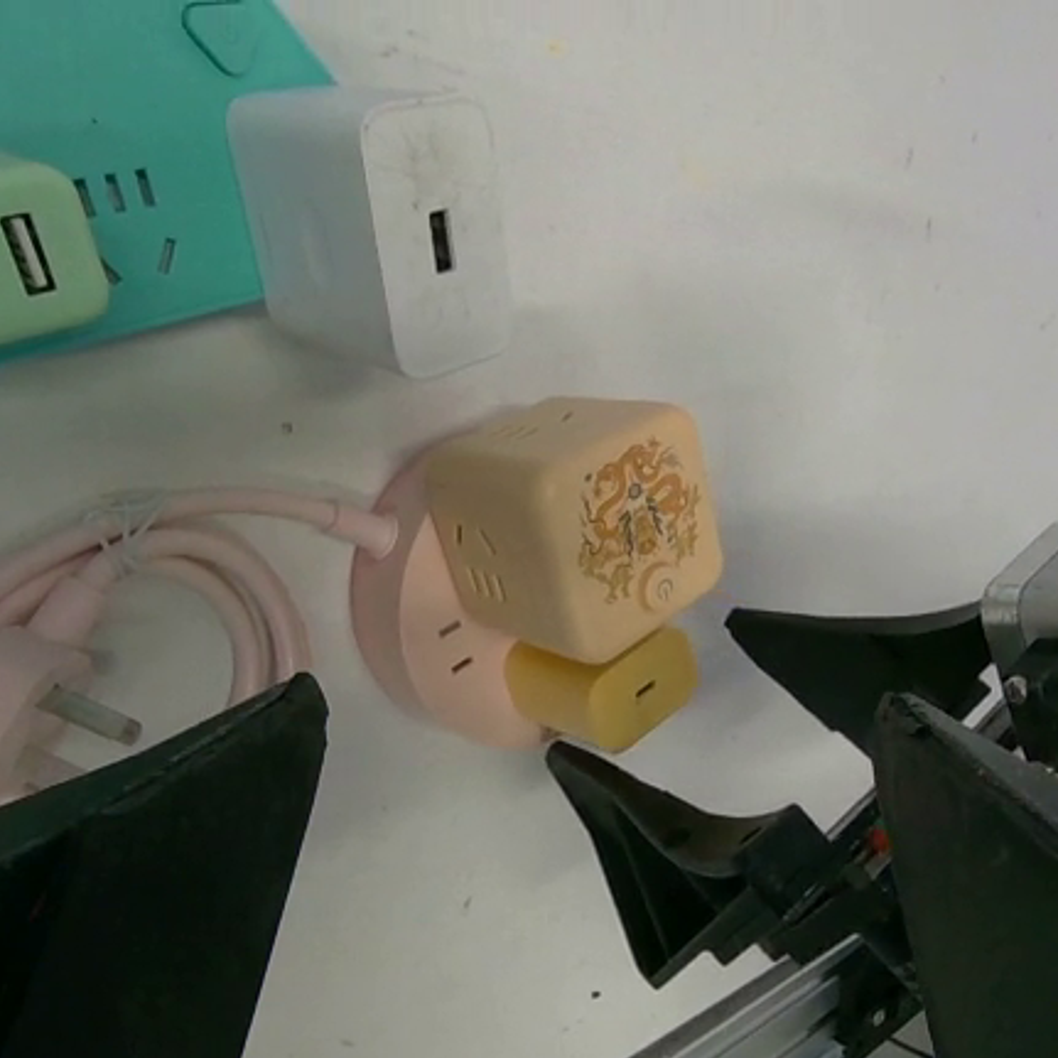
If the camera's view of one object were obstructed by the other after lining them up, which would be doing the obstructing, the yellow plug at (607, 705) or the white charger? The white charger
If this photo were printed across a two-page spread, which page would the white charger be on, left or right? Left
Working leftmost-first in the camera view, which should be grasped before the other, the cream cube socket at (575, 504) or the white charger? The white charger
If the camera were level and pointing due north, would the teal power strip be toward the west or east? West
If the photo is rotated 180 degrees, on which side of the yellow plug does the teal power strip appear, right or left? Right
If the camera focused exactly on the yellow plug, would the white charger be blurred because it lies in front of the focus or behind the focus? In front of the focus
